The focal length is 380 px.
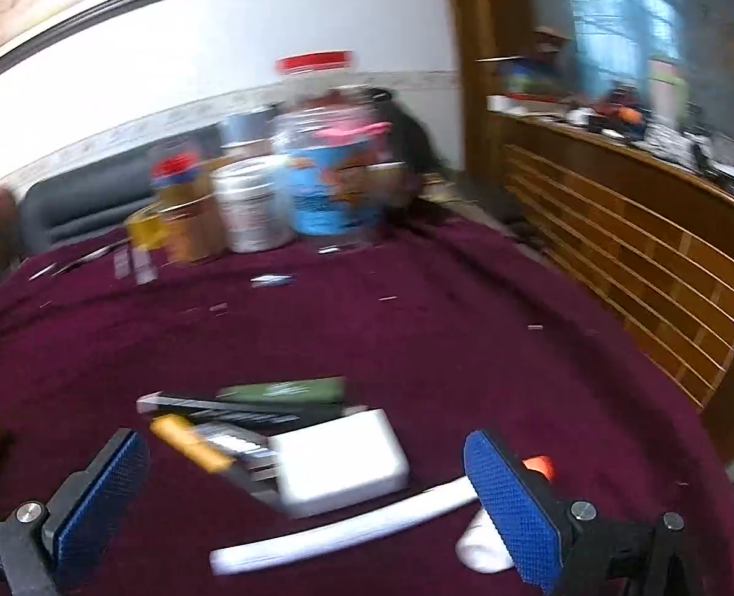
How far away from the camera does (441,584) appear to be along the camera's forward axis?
0.138m

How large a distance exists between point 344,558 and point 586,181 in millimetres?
974

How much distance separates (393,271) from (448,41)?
164.6cm

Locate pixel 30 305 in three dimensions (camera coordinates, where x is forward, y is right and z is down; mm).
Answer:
(382, -473, 2)

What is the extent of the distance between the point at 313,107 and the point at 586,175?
0.772m

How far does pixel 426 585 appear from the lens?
0.453 feet

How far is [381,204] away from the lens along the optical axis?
450 mm

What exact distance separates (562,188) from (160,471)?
107.4 centimetres

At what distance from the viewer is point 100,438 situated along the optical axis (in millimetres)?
208

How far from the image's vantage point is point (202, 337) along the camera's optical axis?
1.006ft

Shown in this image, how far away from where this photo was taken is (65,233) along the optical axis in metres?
1.173

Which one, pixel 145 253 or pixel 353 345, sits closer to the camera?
pixel 353 345

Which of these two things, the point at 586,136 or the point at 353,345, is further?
the point at 586,136

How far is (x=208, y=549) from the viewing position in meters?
0.151

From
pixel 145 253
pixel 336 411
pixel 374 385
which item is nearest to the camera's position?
pixel 336 411

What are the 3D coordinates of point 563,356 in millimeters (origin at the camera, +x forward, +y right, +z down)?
(260, 152, 42)

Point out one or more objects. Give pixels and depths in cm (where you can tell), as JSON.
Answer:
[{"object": "white tube", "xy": [337, 532], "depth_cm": 15.3}, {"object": "wooden cabinet", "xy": [649, 281]}, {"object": "white box", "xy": [340, 468], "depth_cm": 17.1}]

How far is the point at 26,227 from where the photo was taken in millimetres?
1109
